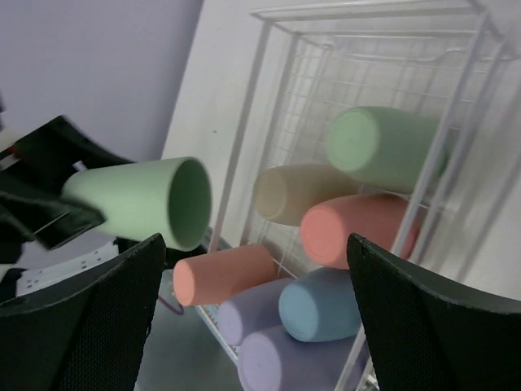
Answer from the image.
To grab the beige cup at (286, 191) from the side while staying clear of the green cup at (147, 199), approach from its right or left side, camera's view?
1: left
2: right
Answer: 2: right
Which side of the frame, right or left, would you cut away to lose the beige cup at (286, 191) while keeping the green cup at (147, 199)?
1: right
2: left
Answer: 1: right
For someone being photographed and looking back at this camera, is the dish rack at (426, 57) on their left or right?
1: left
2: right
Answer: 1: left
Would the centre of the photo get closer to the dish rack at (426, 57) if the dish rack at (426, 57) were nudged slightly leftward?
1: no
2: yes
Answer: 2: yes
